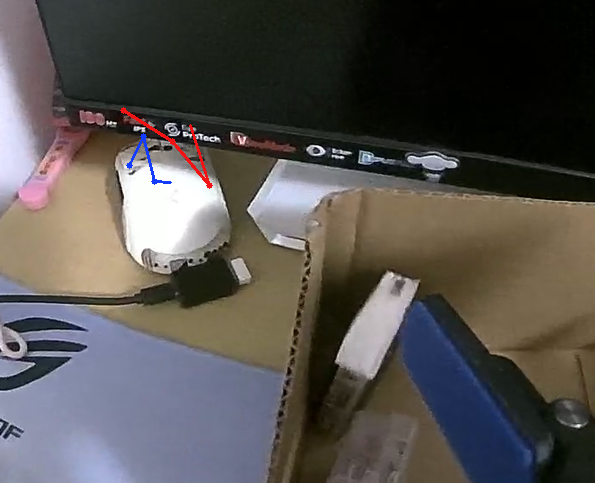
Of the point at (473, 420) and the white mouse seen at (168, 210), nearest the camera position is the point at (473, 420).
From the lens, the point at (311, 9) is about 7.0 inches away.
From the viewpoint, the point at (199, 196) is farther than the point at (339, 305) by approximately 2.6 inches.
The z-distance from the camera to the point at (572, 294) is 8.7 inches.
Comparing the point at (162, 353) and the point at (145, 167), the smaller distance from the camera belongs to the point at (162, 353).
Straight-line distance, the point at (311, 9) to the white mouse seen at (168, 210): 6.0 inches.
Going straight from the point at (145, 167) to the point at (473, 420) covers 10.3 inches.
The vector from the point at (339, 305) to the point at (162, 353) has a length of 3.6 inches.
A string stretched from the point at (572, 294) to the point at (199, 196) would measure 8.1 inches.
